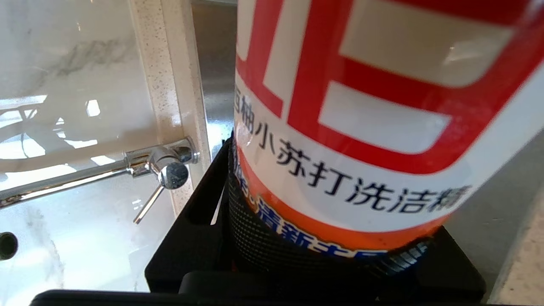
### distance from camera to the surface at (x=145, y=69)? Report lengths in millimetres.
461 mm

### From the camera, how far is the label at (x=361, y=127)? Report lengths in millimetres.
48 mm

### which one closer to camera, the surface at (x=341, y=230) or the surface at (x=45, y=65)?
the surface at (x=341, y=230)

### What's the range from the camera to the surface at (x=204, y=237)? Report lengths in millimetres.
81 mm

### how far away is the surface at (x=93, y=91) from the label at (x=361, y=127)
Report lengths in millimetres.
498 mm

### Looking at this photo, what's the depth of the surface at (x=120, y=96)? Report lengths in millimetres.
456 mm

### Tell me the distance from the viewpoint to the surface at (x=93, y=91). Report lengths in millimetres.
433 mm

